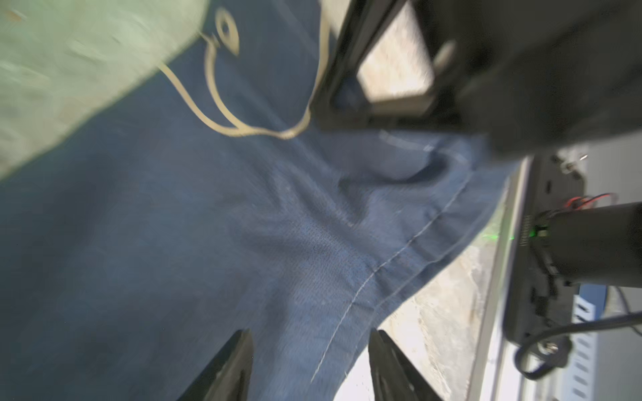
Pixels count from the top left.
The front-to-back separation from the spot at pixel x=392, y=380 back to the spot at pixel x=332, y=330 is 90 mm.
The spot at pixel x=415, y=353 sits 173 mm from the camera.
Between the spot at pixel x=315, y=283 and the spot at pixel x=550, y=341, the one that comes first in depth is the spot at pixel x=315, y=283.
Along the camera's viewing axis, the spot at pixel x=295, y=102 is 175 mm out.
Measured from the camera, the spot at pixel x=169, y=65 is 151 mm away.
